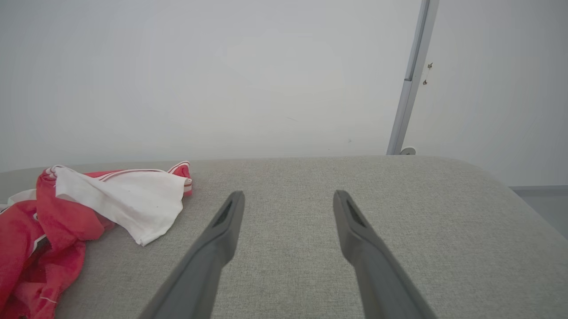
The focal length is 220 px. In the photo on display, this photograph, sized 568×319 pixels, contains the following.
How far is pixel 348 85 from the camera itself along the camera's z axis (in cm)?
51.6

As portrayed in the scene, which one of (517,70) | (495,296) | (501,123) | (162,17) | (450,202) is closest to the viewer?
(495,296)

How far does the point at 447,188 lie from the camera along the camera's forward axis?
33.9cm

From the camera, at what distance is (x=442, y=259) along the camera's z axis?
23.4cm

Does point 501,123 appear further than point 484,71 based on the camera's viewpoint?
Yes

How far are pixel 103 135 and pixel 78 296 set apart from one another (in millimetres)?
484

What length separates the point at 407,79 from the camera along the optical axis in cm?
55.1

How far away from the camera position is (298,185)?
13.65 inches

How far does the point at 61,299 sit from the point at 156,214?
118mm

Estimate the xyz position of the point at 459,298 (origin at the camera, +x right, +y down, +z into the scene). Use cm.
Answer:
(16.5, 13.1, 20.0)

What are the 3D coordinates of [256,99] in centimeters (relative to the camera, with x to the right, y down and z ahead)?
(-6.4, -14.2, 52.9)

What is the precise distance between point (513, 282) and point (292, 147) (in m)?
0.466

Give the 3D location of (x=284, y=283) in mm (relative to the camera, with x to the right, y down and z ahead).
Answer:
(1, 124, 219)

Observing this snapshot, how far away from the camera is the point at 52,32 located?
0.428 metres

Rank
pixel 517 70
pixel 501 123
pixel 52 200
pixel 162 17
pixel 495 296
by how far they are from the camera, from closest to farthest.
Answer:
pixel 495 296 → pixel 52 200 → pixel 162 17 → pixel 517 70 → pixel 501 123

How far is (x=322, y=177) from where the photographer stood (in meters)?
0.367

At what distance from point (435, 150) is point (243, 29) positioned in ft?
2.078

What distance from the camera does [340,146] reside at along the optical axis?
599 mm

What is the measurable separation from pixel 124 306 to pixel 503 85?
887mm

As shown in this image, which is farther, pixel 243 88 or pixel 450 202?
pixel 243 88

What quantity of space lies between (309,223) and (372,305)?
0.223 meters

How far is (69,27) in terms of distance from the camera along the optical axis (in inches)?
16.79
